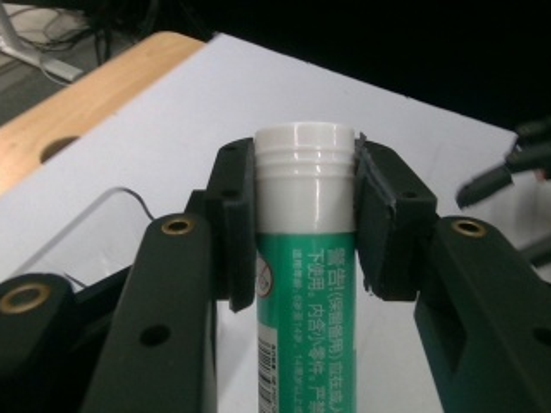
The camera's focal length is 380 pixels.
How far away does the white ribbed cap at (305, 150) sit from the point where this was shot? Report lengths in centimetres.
Close to 9.5cm.
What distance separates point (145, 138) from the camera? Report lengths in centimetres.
It's roughly 35.0cm from the lens.
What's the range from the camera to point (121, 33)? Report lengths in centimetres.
Roughly 168.1cm from the viewpoint.
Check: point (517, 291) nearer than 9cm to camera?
Yes
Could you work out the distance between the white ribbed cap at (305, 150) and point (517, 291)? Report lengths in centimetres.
Looks like 5.5cm.
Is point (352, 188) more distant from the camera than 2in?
Yes
